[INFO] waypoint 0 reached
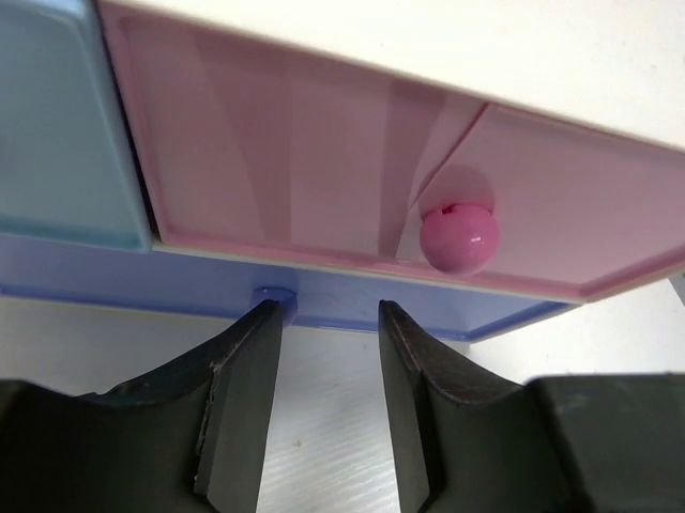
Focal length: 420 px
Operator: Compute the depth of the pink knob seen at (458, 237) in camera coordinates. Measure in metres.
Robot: The camera is 0.095 meters from the pink knob seen at (458, 237).
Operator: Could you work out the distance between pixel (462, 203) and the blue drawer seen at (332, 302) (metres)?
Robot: Somewhere around 0.083 meters.
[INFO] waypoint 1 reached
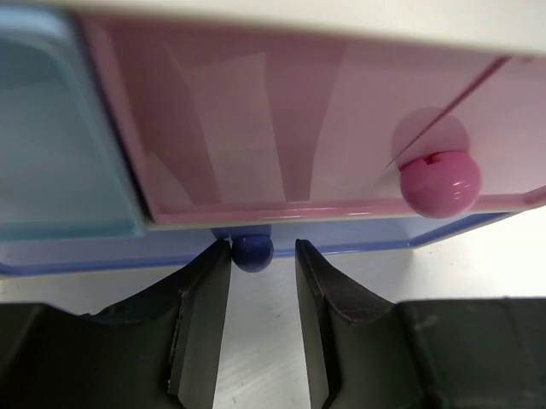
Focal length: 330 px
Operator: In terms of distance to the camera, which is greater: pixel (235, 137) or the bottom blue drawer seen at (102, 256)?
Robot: The bottom blue drawer seen at (102, 256) is further.
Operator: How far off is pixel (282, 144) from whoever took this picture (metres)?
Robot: Maybe 0.084 meters.
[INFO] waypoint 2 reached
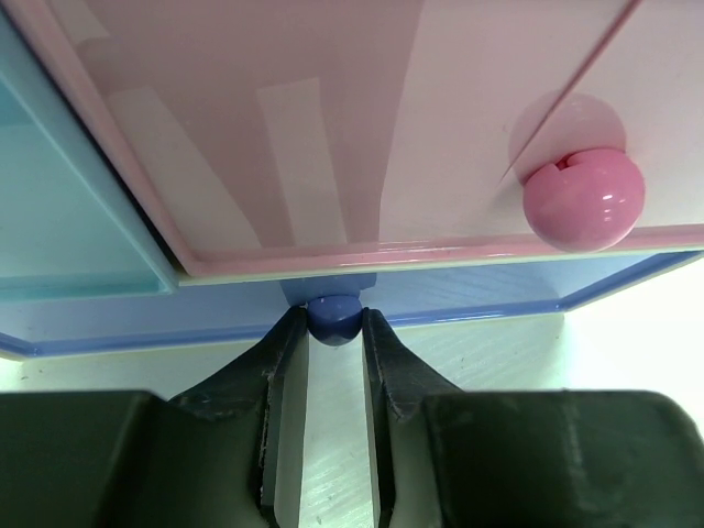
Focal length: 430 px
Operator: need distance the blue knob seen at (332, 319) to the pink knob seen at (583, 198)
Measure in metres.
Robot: Roughly 0.077 meters in a straight line.
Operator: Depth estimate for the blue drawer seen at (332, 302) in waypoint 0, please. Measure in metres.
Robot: Roughly 0.168 meters.
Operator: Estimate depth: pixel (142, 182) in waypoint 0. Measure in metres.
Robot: The camera is 0.095 meters from pixel (142, 182) in waypoint 0.
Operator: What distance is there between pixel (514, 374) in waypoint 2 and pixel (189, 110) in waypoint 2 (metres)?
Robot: Just about 0.154 meters.
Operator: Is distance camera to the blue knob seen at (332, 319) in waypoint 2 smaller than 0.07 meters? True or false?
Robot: False
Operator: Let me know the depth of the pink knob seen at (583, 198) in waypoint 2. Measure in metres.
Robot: Maybe 0.082 meters.
